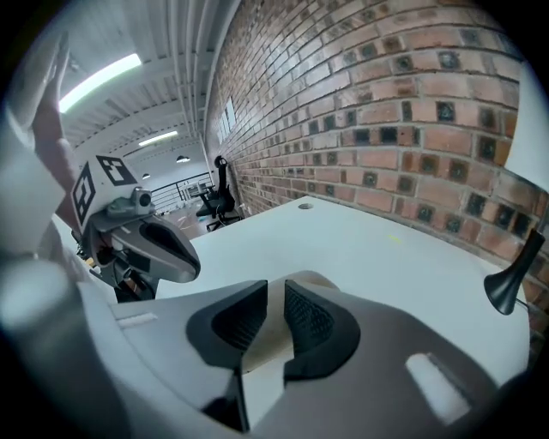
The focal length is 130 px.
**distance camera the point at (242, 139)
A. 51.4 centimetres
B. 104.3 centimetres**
B. 104.3 centimetres

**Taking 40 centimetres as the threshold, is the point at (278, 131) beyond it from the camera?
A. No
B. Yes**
B. Yes

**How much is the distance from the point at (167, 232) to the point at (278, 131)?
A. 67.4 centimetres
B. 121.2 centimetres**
A. 67.4 centimetres

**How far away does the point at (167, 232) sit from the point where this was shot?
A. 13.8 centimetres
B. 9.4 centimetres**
A. 13.8 centimetres

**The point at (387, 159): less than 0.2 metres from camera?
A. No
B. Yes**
A. No

